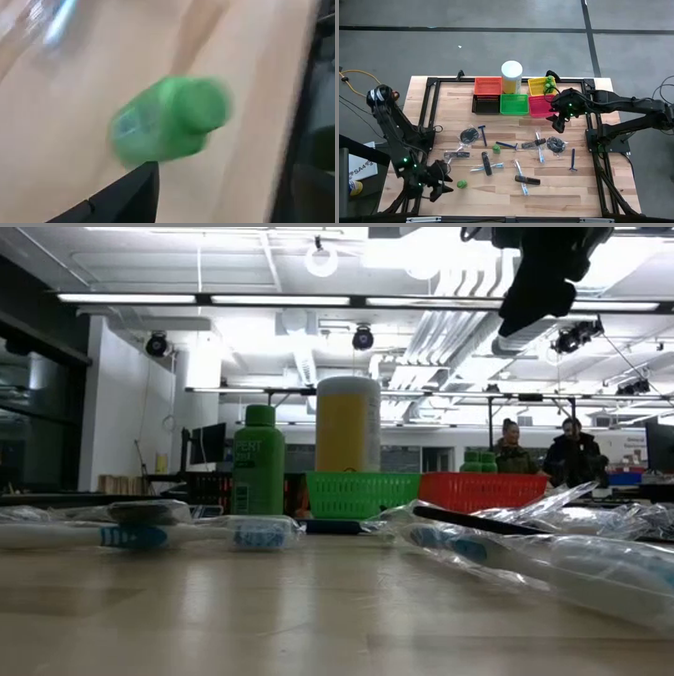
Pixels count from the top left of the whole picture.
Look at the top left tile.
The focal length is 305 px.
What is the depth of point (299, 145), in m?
0.285
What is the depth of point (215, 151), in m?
0.236
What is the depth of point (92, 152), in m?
0.190
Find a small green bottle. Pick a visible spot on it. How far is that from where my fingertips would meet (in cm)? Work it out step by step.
Where the fingertips would meet: pixel (225, 178), depth: about 11.0 cm
Small green bottle: pixel (168, 121), depth: about 13.2 cm
Ahead = object depth - fingertip depth = 13.2 - 11.0 = 2.2 cm
Right of the fingertips: about -2.3 cm
Down from the fingertips: about -2.1 cm
Distance = sqrt(ahead^2 + right^2 + down^2) = sqrt(2.2^2 + (-2.3)^2 + (-2.1)^2) = 3.8 cm
